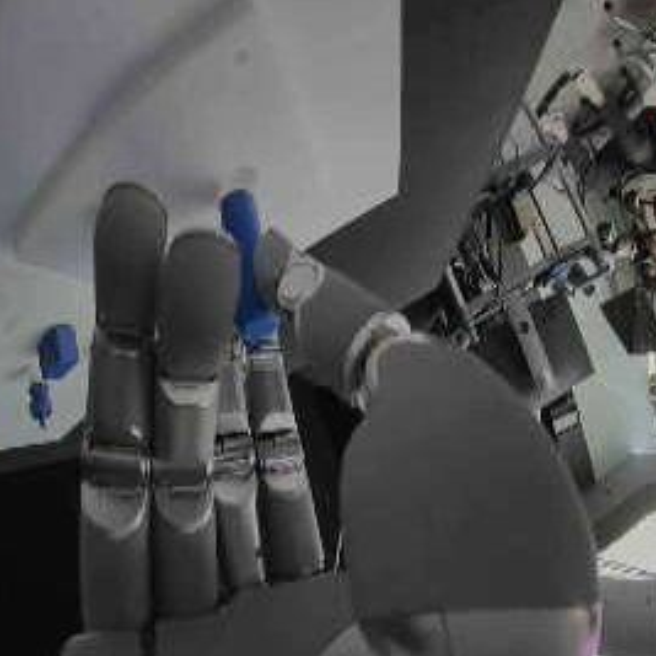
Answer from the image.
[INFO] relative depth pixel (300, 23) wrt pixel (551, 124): -64.7 in
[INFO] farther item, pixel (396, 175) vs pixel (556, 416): pixel (556, 416)
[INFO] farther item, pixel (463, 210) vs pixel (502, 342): pixel (502, 342)
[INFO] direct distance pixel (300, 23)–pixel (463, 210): 11.1 in
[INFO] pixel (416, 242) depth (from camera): 14.0 in
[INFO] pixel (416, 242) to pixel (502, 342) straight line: 43.4 in
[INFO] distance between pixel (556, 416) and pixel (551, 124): 95.3 in
